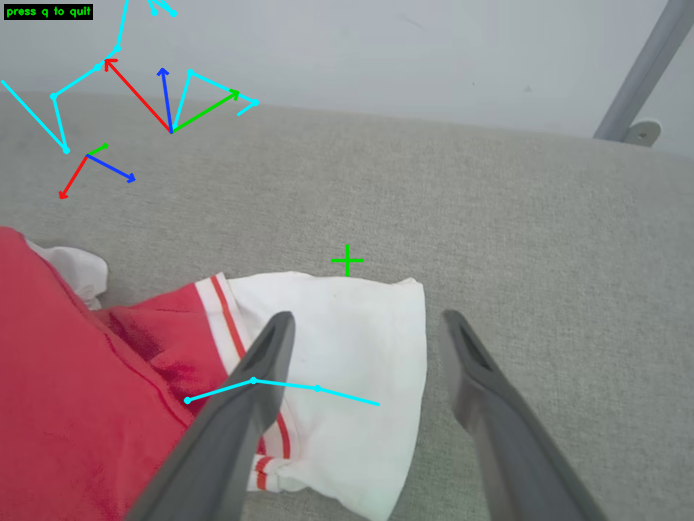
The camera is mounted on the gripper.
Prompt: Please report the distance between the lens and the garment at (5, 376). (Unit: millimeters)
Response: 173

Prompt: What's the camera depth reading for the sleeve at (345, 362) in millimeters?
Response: 193

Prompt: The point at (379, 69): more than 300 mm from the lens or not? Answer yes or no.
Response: Yes.

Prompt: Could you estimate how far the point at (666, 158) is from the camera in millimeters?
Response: 309

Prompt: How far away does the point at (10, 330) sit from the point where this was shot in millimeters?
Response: 186

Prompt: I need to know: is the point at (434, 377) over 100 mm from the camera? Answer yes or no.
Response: Yes.

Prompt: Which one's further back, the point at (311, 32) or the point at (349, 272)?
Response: point at (311, 32)

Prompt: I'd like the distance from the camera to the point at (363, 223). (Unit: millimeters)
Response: 260

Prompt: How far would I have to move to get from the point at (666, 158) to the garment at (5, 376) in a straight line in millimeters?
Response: 499

